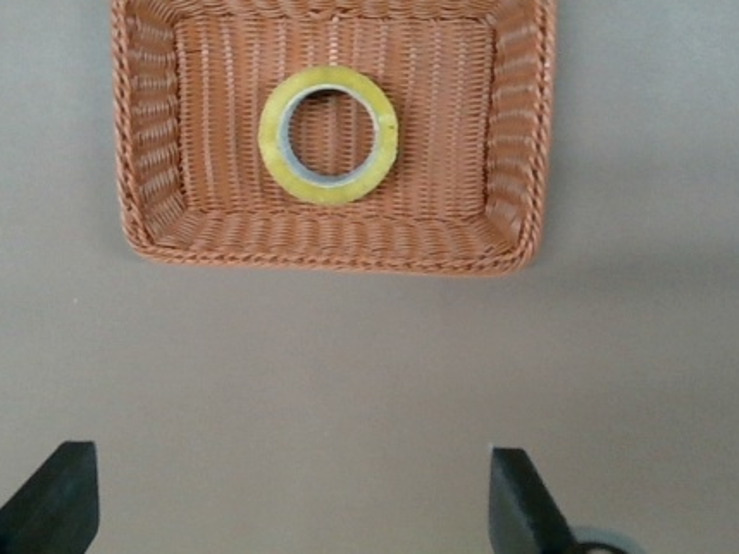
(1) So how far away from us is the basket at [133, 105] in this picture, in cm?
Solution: From the viewpoint of this photo, the basket at [133, 105] is 52.6 cm away.
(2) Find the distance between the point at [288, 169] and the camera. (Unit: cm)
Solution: The point at [288, 169] is at a depth of 53.8 cm.
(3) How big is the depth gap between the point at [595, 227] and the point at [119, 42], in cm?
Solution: The depth gap between the point at [119, 42] and the farther point at [595, 227] is 9.6 cm.
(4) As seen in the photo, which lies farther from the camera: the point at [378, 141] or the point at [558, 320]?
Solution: Seen from the camera, of the point at [378, 141] and the point at [558, 320] the further one is the point at [558, 320].
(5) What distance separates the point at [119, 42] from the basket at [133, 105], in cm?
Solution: The real-world distance between the point at [119, 42] and the basket at [133, 105] is approximately 5.1 cm.
